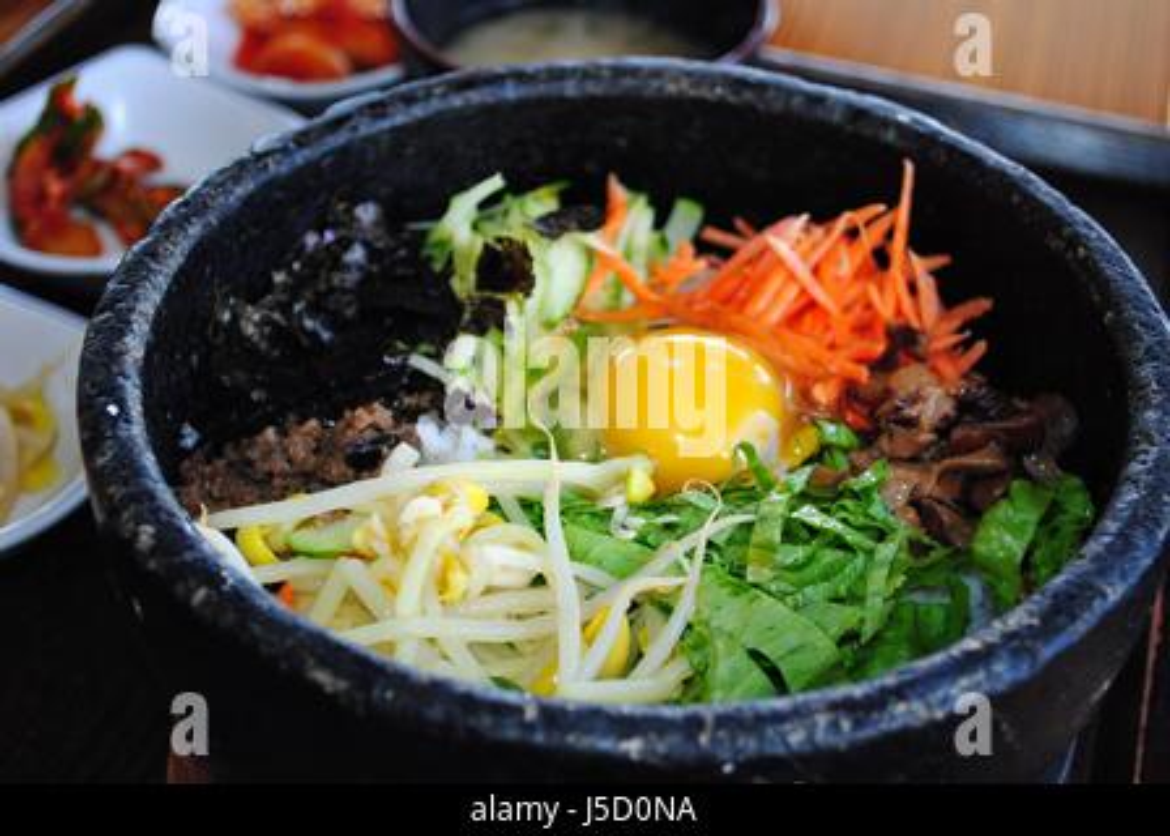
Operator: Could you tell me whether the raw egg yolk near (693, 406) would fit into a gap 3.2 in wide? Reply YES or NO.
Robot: YES
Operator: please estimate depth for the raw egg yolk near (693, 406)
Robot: Looks like 44.2 cm.
